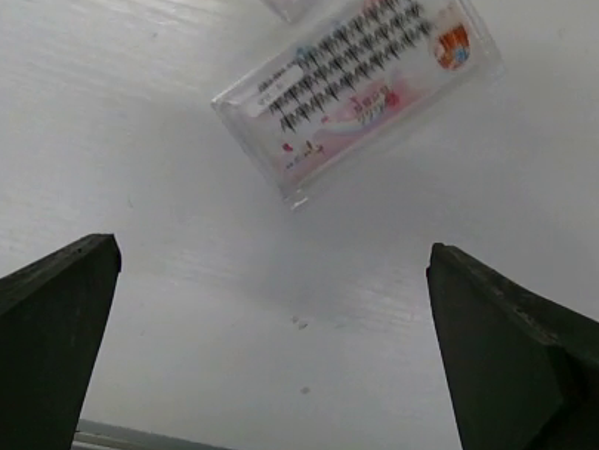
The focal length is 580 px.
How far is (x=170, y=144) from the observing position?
10.35 inches

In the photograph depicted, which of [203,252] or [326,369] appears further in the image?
[326,369]

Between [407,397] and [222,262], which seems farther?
[407,397]

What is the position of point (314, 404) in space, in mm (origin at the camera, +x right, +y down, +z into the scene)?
(8, 96, 317)

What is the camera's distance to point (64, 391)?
0.120 meters

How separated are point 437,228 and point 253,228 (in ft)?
0.295

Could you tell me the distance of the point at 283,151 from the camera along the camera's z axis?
26.8 cm

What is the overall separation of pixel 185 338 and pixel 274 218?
0.078 metres

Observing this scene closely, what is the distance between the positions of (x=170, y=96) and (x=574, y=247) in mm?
213

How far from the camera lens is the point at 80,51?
0.808 ft

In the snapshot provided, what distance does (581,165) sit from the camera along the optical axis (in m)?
0.282

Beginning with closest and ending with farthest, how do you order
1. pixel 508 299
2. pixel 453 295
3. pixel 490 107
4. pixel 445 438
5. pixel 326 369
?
pixel 508 299, pixel 453 295, pixel 490 107, pixel 326 369, pixel 445 438

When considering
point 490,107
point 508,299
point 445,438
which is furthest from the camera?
point 445,438

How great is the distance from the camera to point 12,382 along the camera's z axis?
98mm

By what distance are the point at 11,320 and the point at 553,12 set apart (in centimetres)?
25.4

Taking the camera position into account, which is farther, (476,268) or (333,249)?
(333,249)

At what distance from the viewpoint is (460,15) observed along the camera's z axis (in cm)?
25.3

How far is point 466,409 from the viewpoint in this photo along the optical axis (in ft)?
0.392

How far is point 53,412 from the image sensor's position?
4.52 inches

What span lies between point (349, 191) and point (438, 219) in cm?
4.7

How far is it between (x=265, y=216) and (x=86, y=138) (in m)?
0.089

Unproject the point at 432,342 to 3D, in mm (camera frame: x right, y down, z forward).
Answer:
(70, 61, 309)

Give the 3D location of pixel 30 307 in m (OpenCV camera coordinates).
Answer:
(-0.048, 0.014, 0.103)
